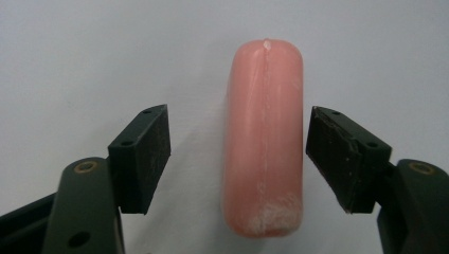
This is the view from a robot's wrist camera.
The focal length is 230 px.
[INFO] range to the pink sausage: 8 centimetres
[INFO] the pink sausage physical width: 3 centimetres
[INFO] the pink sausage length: 7 centimetres
